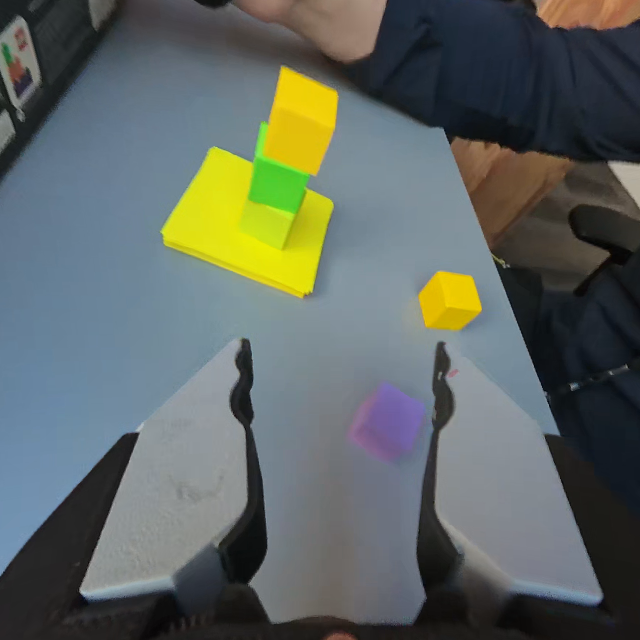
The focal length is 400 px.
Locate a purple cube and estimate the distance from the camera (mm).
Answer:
[386, 421], 178 mm

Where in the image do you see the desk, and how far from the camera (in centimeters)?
[73, 367], 17.7 centimeters

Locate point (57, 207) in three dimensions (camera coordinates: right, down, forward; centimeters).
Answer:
(-12.9, -5.2, 21.9)

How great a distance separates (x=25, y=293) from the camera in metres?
0.190

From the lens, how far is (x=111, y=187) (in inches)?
9.31

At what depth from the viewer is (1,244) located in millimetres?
199

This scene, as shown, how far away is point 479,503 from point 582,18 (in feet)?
2.864

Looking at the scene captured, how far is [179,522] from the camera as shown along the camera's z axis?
68 millimetres

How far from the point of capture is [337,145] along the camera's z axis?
1.051 ft

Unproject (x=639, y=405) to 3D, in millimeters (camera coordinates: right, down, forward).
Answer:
(285, 78, 332)

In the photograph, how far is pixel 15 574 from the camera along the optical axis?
0.198 ft

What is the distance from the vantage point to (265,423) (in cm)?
18.6

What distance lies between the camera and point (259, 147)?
0.196m
